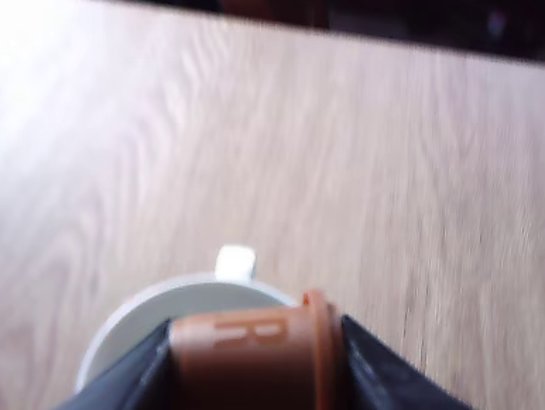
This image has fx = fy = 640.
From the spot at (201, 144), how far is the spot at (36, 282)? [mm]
122 millimetres
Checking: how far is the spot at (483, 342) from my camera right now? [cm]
30.3 centimetres
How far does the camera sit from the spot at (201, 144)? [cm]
37.2 centimetres
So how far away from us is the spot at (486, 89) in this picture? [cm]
41.6 centimetres
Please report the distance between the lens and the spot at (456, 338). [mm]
303 millimetres
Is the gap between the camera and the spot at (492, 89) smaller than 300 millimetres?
no
